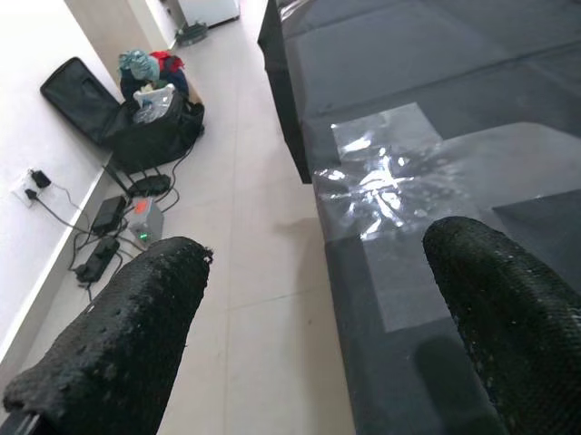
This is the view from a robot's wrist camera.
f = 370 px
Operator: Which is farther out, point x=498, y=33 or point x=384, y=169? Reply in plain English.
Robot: Of point x=498, y=33 and point x=384, y=169, the more remote from the camera is point x=498, y=33.
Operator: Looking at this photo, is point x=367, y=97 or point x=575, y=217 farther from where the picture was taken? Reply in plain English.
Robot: Between point x=367, y=97 and point x=575, y=217, the object deeper in the scene is point x=367, y=97.
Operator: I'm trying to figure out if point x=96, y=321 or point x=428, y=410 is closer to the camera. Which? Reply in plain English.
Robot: Of point x=96, y=321 and point x=428, y=410, nearest the camera position is point x=96, y=321.
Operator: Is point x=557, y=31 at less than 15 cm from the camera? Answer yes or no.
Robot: no
